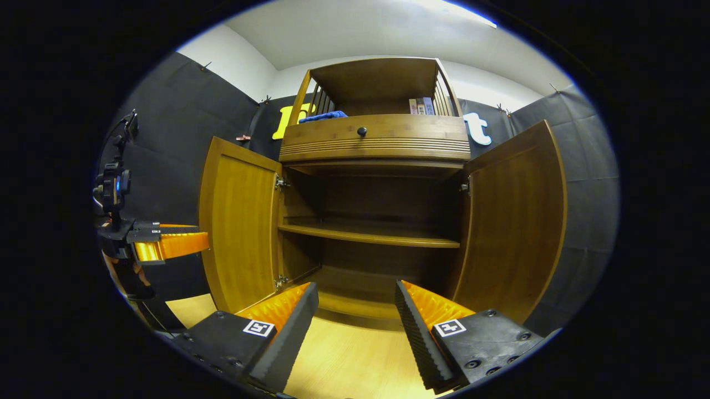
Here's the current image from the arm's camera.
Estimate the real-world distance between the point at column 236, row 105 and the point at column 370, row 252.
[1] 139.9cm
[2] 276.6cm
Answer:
1
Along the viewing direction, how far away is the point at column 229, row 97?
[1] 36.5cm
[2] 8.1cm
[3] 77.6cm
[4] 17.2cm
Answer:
3
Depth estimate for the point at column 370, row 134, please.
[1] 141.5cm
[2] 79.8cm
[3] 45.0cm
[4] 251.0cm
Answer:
3
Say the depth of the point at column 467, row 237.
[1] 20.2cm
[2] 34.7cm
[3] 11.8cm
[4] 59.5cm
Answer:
2
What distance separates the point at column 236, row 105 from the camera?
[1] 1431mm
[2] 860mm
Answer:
2
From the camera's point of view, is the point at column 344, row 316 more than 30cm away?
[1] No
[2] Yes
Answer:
2
